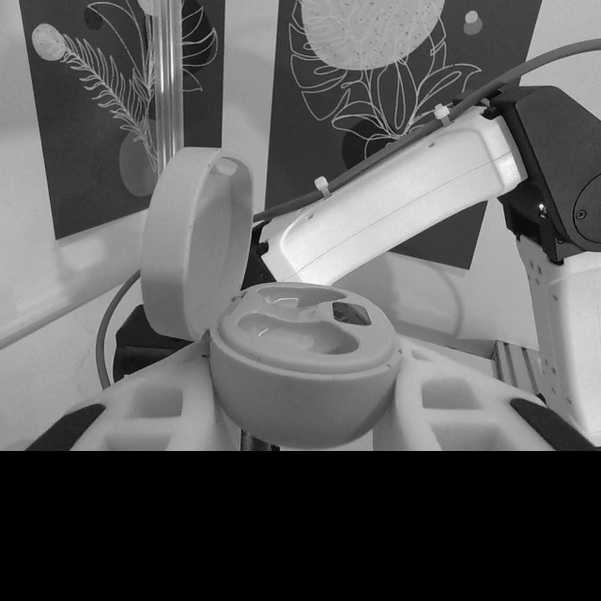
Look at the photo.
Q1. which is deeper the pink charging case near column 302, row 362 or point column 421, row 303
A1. Point column 421, row 303, by depth.

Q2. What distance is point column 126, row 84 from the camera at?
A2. 69.2cm or so.

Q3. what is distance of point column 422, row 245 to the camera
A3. Estimated at 68.6cm.

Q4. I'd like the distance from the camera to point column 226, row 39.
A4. Looks like 71.5cm.

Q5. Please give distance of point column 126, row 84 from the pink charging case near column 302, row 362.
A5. Somewhere around 76.4cm.

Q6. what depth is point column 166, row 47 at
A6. 74.2cm.

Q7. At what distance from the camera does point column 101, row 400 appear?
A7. Close to 6.9cm.

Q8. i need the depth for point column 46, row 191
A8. That's 58.8cm.

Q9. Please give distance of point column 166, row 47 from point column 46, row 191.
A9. approx 36.8cm

